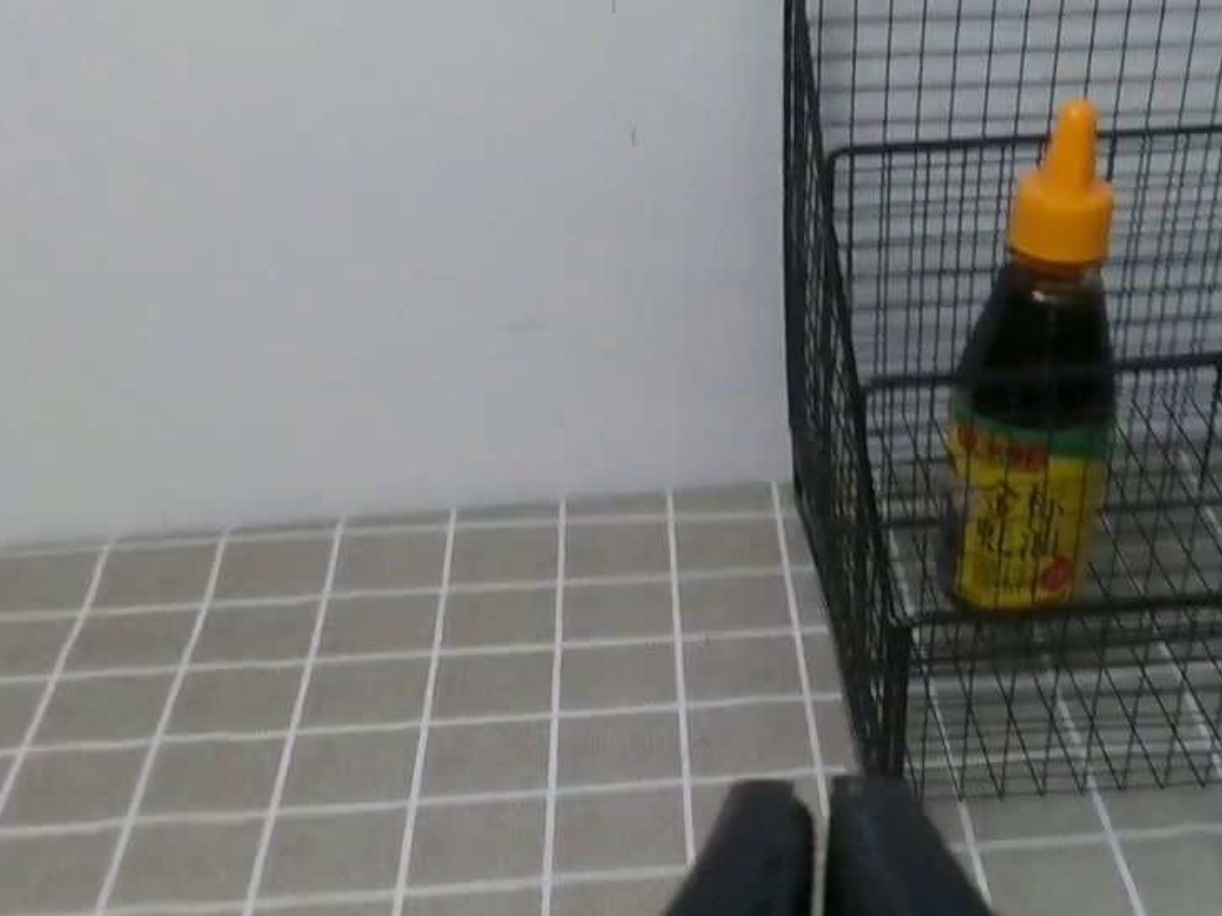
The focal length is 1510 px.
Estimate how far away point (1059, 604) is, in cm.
53.8
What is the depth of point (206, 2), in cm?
53.6
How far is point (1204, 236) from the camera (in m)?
0.64
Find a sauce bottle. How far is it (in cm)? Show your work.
Position in the image: (1033, 396)
Opposite edges: (965, 346), (1111, 365)
Size in pixels = sqrt((1111 - 965)^2 + (365 - 346)^2) = 147 px
Actual size ≈ 4.8 cm
Distance from the camera = focal length * actual size / size in pixels = 1510 * 4.8 / 147 = 49.3 cm
